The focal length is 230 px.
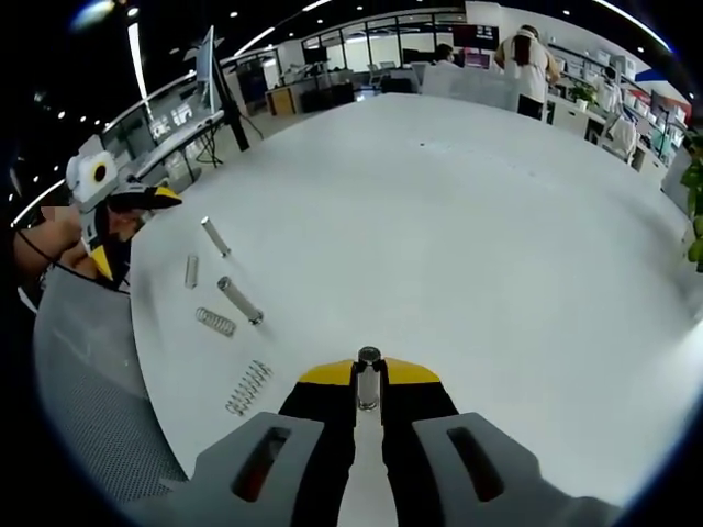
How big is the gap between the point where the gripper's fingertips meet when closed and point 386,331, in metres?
0.052

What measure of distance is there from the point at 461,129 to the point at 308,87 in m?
4.883

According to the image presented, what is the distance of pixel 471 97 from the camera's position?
73.3 centimetres

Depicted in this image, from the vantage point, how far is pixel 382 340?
0.170 metres

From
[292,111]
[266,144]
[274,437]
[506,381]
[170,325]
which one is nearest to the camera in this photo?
[274,437]

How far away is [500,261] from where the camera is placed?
7.89 inches

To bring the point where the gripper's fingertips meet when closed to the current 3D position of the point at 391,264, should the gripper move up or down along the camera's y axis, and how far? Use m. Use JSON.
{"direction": "up", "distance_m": 0.059}

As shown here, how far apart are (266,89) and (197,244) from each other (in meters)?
5.638

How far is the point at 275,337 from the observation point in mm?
183

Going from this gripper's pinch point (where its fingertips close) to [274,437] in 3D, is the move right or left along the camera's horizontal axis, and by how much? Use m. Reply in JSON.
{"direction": "left", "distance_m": 0.029}

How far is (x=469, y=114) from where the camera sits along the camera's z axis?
0.575 meters

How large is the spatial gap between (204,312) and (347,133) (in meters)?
0.496

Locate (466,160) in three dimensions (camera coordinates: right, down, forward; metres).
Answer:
(0.181, -0.172, 0.347)

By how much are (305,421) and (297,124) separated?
0.836 metres

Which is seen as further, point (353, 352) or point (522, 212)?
point (522, 212)

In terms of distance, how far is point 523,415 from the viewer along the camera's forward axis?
10.7 centimetres

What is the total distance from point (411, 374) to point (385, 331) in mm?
90

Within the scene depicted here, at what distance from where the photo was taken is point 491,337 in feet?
0.507

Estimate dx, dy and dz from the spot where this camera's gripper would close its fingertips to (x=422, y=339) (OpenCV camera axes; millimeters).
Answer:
(42, -2, 40)

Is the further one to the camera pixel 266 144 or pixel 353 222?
pixel 266 144

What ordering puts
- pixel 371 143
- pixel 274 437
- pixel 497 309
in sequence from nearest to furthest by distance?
pixel 274 437, pixel 497 309, pixel 371 143

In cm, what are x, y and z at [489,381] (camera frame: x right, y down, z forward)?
(9.2, 8.7, 13.3)

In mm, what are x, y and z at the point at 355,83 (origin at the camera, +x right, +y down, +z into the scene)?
(-136, -4064, 4236)

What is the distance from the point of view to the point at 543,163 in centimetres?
33.7

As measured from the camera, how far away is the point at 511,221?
0.774 ft

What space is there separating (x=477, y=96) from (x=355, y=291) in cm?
102.1

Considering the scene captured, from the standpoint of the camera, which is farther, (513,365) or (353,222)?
(353,222)
